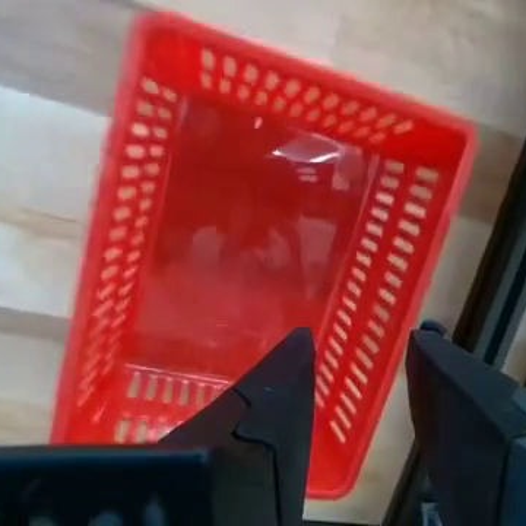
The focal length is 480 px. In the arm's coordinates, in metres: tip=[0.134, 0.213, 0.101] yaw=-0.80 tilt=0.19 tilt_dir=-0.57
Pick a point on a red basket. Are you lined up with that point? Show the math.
Red basket: pixel (266, 250)
Spot straight below the gripper: (295, 226)
Offset right in the image ≈ -0.014 m
Offset up in the image ≈ -0.012 m
Image right, in the arm's axes = (cos(yaw), sin(yaw)) = (cos(-0.80), sin(-0.80)) = (0.697, -0.717)
Image up, in the arm's axes = (-sin(yaw), cos(yaw)) = (0.717, 0.697)
Move = offset right × image right + offset up × image up = -0.014 × (0.697, -0.717) + (-0.012) × (0.717, 0.697) = (-0.018, 0.002) m
Goal = tip + move = (0.134, 0.213) + (-0.018, 0.002) = (0.116, 0.215) m
Length of the move = √((-0.018)² + 0.002²) = 0.018 m
Lined up (within 0.02 m)? 0.018 < 0.02, so yes
